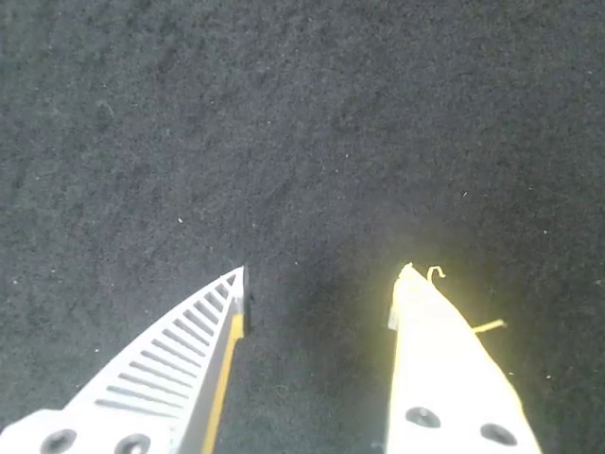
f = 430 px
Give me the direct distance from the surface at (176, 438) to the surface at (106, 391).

approximately 19 mm

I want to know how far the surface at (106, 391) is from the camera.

approximately 82 mm

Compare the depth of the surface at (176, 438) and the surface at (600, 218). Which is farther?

the surface at (600, 218)

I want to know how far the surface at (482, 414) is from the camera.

approximately 76 mm

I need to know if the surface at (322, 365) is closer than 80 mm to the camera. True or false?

false

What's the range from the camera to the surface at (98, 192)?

approximately 163 mm

